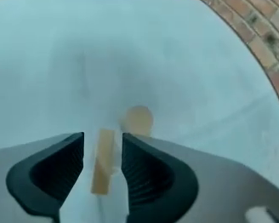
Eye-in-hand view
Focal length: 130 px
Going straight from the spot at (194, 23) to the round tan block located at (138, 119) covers 36.4 cm.
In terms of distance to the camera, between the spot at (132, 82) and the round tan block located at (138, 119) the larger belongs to the spot at (132, 82).
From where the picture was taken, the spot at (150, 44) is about 23.4 cm away.
